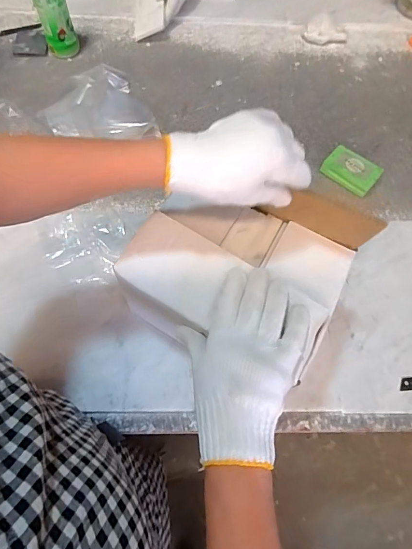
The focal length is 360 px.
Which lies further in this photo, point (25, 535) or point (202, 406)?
point (202, 406)

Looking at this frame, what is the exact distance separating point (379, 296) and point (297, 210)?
0.239 m

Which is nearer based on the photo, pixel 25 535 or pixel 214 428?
pixel 25 535

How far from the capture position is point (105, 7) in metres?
0.805

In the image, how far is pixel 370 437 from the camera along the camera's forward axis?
1.263 metres

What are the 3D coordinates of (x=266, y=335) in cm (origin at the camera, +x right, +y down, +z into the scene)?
(5.5, 5.4, 34.0)

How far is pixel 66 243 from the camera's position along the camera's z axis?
1.871ft

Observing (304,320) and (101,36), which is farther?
(101,36)

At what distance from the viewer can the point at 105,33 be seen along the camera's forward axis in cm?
76.9

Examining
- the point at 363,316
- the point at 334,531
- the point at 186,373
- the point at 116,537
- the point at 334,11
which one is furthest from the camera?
the point at 334,531

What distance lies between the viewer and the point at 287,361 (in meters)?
0.335

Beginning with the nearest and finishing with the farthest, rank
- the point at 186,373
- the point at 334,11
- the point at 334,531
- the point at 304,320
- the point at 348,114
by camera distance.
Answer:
the point at 304,320 → the point at 186,373 → the point at 348,114 → the point at 334,11 → the point at 334,531

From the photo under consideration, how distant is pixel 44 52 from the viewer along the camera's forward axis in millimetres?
736

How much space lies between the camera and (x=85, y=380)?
0.512 m

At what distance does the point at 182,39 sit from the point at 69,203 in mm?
688

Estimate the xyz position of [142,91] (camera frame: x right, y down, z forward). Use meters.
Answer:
(-0.138, -0.395, 0.721)

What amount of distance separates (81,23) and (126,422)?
867 mm

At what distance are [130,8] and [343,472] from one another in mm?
1482

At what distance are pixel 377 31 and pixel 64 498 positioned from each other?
1104mm

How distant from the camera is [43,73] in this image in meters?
0.722

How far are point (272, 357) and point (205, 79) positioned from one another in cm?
66.6

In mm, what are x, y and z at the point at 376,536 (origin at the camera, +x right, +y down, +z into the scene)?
(506, 774, 1192)

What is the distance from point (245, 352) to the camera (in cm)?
33.3
